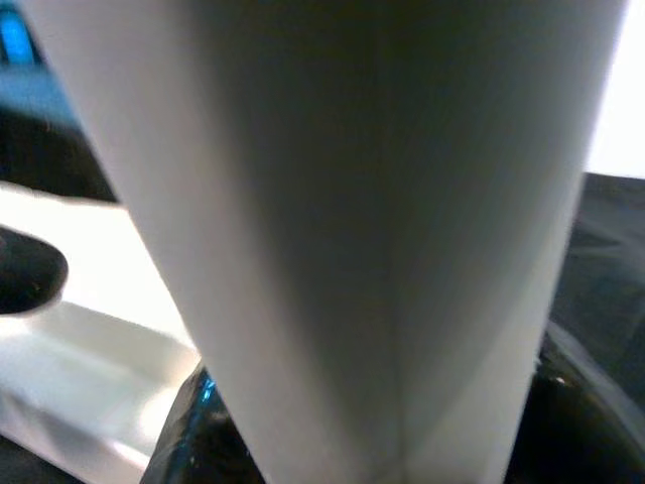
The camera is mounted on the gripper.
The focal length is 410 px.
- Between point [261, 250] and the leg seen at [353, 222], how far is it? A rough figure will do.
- 1 cm.
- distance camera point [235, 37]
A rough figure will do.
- 4 cm.
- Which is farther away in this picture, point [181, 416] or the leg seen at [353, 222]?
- Point [181, 416].
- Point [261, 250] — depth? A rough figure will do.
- 5 cm.
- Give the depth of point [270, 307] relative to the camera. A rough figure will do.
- 5 cm.
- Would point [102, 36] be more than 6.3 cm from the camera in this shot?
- No.
